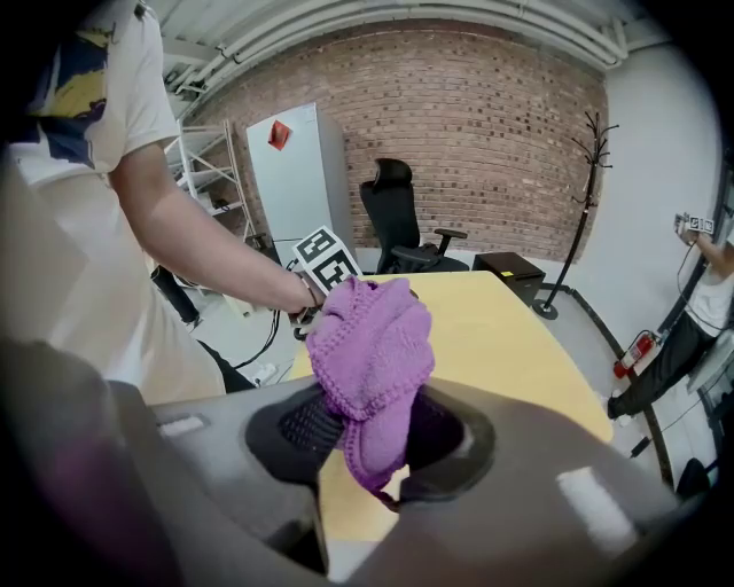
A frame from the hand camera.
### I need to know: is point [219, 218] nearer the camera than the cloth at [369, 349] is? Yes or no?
no

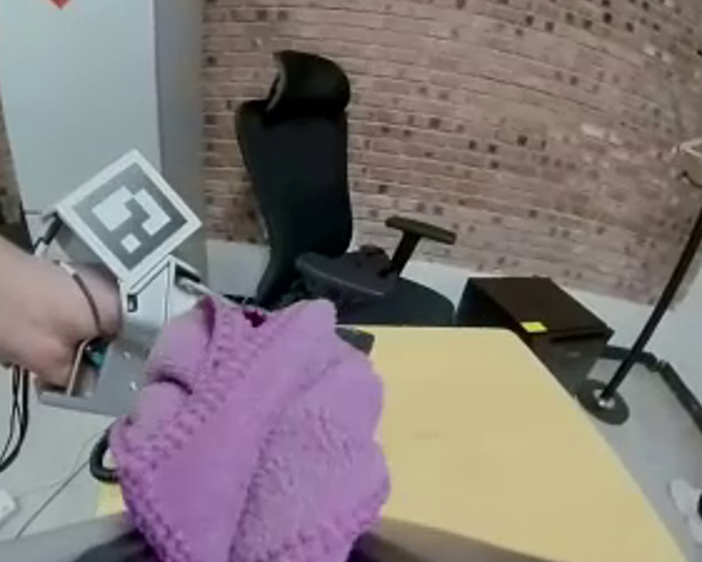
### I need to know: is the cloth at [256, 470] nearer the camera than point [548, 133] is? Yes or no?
yes

